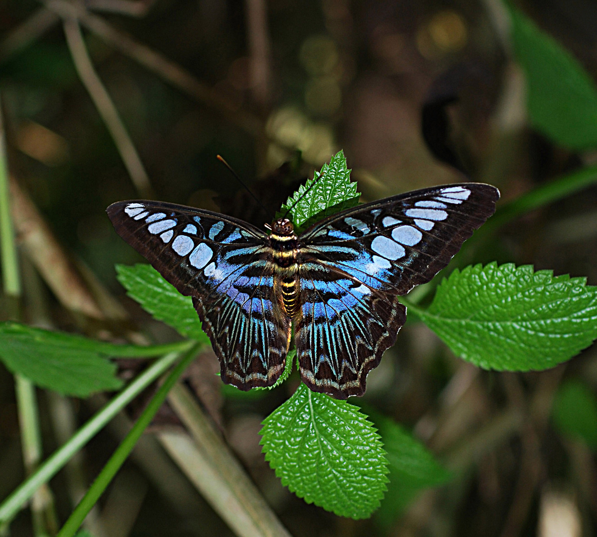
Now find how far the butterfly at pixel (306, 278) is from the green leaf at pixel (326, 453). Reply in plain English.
Best guess: 1.9 inches.
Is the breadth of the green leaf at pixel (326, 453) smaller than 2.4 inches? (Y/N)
Y
